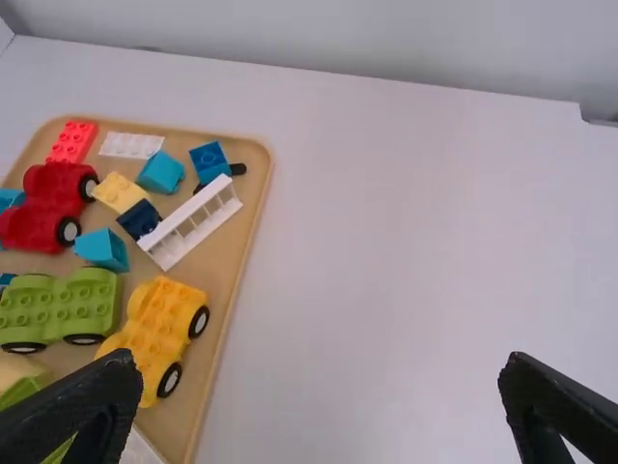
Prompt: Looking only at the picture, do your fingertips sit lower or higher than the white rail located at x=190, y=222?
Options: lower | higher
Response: lower

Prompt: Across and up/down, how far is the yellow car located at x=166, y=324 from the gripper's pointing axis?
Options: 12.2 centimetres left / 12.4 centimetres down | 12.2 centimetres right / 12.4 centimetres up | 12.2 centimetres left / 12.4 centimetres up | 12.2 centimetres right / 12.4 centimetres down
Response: 12.2 centimetres left / 12.4 centimetres down

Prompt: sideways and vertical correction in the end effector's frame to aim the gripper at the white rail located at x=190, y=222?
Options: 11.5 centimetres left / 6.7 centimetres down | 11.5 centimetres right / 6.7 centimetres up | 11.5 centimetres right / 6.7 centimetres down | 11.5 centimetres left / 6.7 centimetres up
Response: 11.5 centimetres left / 6.7 centimetres down

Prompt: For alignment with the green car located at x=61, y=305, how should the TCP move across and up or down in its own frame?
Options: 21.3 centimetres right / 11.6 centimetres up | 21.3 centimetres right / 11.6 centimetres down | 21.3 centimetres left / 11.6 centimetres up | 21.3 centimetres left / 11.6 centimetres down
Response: 21.3 centimetres left / 11.6 centimetres down

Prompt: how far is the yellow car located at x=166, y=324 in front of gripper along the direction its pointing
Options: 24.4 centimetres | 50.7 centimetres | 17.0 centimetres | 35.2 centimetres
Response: 17.0 centimetres

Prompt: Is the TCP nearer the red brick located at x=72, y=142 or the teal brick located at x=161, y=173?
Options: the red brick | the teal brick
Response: the teal brick

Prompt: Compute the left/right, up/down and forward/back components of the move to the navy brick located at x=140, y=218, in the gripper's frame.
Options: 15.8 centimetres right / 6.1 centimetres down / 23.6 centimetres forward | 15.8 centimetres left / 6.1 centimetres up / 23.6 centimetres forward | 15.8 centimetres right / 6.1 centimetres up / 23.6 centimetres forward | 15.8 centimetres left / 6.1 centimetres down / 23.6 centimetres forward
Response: 15.8 centimetres left / 6.1 centimetres down / 23.6 centimetres forward

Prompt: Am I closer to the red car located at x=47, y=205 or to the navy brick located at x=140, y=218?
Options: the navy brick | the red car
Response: the navy brick

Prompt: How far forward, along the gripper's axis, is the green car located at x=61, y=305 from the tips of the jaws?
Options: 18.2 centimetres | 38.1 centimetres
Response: 18.2 centimetres

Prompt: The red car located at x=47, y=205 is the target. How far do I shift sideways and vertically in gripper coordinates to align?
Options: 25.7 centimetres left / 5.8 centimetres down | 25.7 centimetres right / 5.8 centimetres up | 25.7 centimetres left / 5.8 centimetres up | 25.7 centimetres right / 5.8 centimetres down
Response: 25.7 centimetres left / 5.8 centimetres down

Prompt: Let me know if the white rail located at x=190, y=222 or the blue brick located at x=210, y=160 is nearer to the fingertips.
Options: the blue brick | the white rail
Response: the white rail

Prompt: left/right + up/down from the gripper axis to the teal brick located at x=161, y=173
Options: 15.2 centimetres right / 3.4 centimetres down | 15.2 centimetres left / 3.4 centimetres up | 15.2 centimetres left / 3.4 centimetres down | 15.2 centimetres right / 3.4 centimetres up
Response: 15.2 centimetres left / 3.4 centimetres down

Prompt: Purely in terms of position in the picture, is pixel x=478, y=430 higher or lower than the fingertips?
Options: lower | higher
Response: lower

